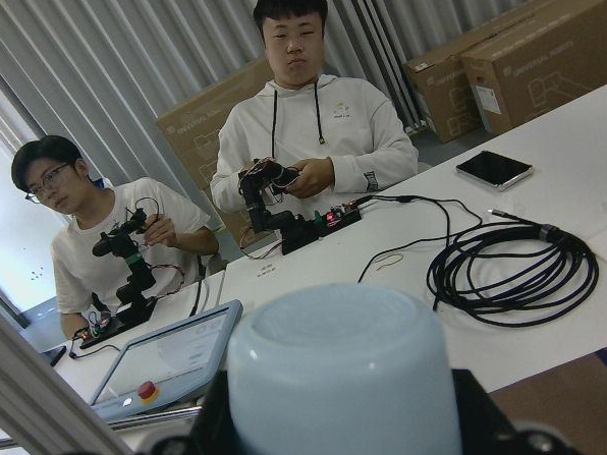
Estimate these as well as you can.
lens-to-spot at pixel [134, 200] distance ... 145 centimeters.
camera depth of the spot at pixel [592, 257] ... 64 centimeters.
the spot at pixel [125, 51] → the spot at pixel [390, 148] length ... 236 centimeters.
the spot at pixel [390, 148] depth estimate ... 134 centimeters.
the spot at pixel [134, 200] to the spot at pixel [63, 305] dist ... 43 centimeters.
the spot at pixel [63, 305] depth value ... 153 centimeters.
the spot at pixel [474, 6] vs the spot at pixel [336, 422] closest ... The spot at pixel [336, 422].
